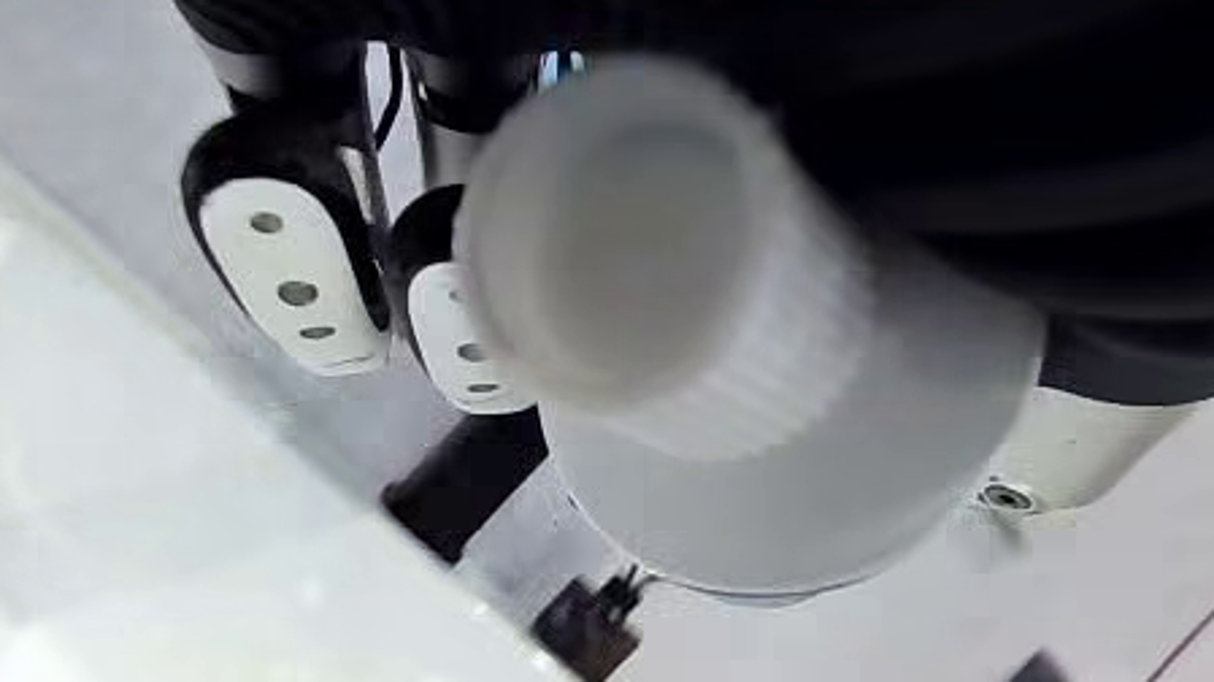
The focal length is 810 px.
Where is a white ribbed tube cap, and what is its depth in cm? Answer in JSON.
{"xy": [663, 280], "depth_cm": 5.9}
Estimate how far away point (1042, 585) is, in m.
0.590
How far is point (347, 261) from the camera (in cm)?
10.4
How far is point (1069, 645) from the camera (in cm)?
60.7
